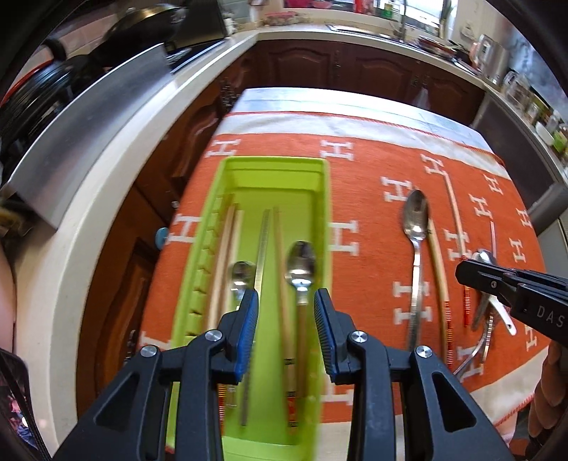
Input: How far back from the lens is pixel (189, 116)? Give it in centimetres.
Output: around 34 centimetres
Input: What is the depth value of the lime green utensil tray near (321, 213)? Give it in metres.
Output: around 0.21 metres
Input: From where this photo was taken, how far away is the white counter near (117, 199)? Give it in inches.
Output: around 7 inches
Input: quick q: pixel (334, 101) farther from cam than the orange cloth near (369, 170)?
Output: yes
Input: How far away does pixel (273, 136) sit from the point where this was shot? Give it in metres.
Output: around 0.32 metres
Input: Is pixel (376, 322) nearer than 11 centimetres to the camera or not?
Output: no
